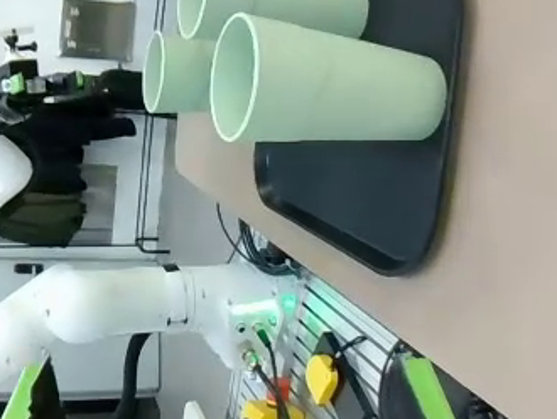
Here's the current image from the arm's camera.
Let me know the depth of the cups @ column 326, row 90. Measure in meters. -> 0.391 m.
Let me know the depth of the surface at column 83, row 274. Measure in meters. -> 0.881 m.
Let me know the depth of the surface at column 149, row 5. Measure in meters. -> 4.132 m.
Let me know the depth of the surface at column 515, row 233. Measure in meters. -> 0.384 m.
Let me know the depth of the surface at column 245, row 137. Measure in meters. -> 0.399 m.
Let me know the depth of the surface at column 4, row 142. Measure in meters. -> 0.958 m.
